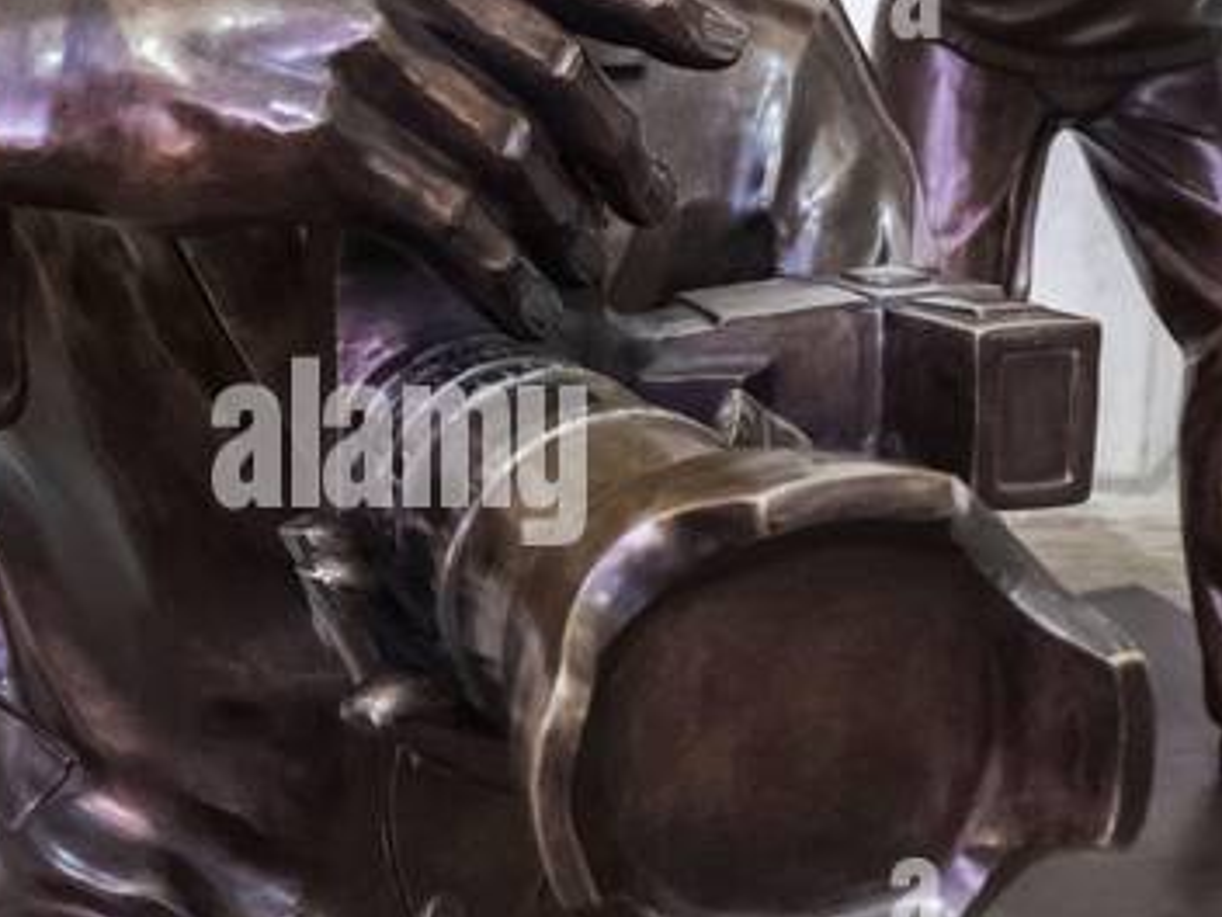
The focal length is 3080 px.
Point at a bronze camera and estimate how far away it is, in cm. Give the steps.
Location: (748, 623)
Endpoints: (352, 303), (1112, 845)
Size in the image = √((1112 − 352)² + (845 − 303)²) = 933 px
Physical size ≈ 25.3 cm
Distance from the camera = focal length × physical size / size in the image = 3080 × 25.3 / 933 = 83.5 cm
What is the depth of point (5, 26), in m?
0.965
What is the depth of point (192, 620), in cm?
128.6
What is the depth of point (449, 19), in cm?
93.0
